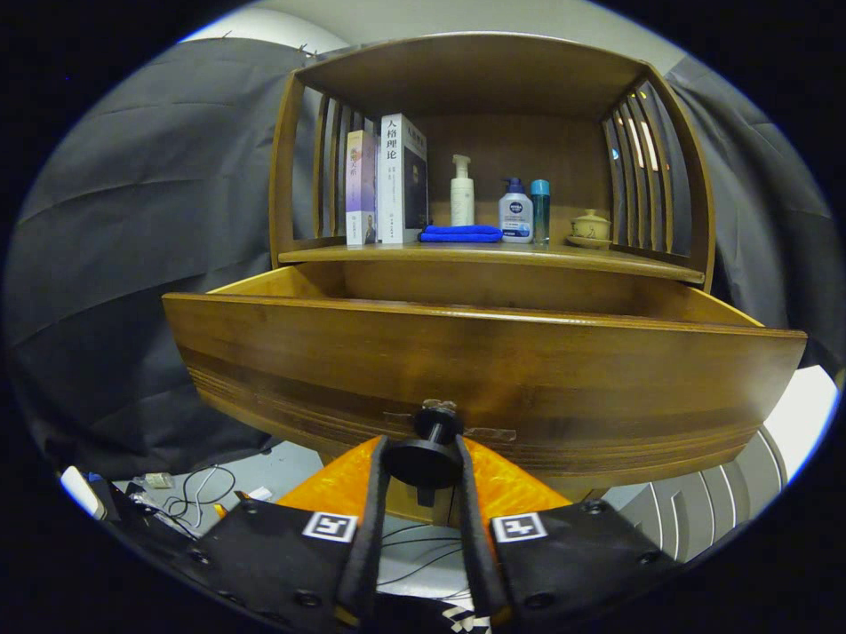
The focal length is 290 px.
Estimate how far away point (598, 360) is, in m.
0.119
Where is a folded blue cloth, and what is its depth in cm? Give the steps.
Location: (462, 233)
Opposite edges: (419, 233), (503, 233)
Size in the image = 503 − 419 = 84 px
Actual size ≈ 13.7 cm
Depth = focal length × actual size / size in the image = 290 × 13.7 / 84 = 47.3 cm
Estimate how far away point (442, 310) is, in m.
0.129
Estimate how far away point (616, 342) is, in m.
0.113
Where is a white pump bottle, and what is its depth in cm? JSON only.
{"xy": [462, 191], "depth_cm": 47.8}
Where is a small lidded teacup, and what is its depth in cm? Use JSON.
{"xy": [591, 226], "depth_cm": 43.4}
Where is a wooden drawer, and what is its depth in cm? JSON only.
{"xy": [474, 368], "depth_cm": 13.6}
